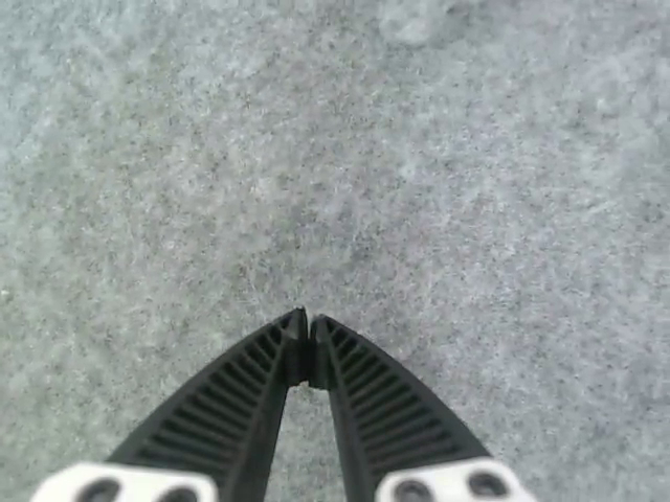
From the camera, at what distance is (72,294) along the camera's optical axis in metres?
0.162

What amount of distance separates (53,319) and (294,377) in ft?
0.311

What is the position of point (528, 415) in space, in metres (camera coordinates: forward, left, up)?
(0.133, -0.055, -0.047)

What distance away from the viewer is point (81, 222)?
0.167 m

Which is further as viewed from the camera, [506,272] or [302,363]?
[506,272]

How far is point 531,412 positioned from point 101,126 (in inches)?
6.71

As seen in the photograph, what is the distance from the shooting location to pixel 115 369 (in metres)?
0.154

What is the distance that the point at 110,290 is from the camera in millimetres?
160

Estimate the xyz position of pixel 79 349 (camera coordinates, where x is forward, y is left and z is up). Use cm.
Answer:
(15.7, 8.3, -3.5)

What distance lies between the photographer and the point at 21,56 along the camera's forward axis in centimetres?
18.6

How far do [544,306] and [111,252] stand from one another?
14.0cm

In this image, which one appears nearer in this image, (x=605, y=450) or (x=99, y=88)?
(x=605, y=450)

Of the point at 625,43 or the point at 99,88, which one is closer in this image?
the point at 625,43

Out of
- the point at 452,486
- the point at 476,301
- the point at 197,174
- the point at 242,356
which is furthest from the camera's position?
the point at 197,174

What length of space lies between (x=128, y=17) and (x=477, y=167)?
0.141 m

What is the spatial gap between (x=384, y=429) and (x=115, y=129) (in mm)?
143

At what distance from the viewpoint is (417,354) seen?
0.460 feet

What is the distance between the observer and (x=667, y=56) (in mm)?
146

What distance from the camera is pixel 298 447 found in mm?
140

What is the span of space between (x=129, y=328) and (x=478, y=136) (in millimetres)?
128

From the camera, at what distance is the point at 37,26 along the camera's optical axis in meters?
0.187

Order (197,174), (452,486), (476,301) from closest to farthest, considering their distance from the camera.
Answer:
1. (452,486)
2. (476,301)
3. (197,174)

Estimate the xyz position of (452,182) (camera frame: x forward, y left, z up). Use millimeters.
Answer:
(149, -38, 20)
